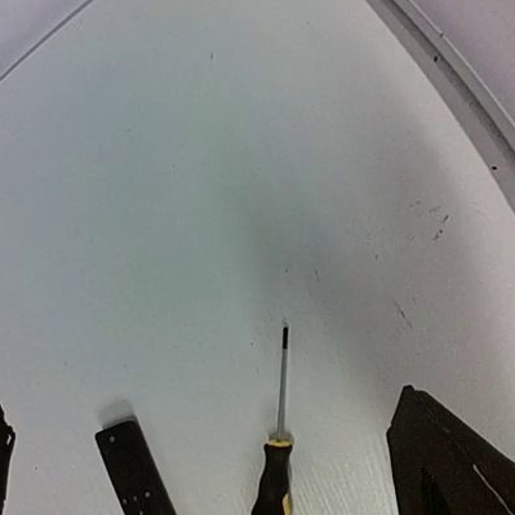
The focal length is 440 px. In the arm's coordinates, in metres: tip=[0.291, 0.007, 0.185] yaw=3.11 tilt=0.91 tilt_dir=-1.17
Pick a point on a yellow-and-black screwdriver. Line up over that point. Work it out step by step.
Yellow-and-black screwdriver: pixel (276, 449)
Going straight down, the gripper lands at: (347, 376)
Error right in the image ≈ -0.046 m
Error up in the image ≈ -0.046 m
Image right, in the arm's axes = (cos(yaw), sin(yaw)) = (cos(3.11), sin(3.11)) = (-1.000, 0.032)
Image up, in the arm's axes = (-sin(yaw), cos(yaw)) = (-0.032, -1.000)
Move = error right * image right + error up * image up = -0.046 * (-1.000, 0.032) + (-0.046) * (-0.032, -1.000) = (0.047, 0.045) m
Target = tip + move = (0.291, 0.007) + (0.047, 0.045) = (0.338, 0.052) m
Distance to move = sqrt(0.047^2 + 0.045^2) = 0.065 m
Lined up before moving (within 0.02 m)? 0.065 >= 0.02, so no
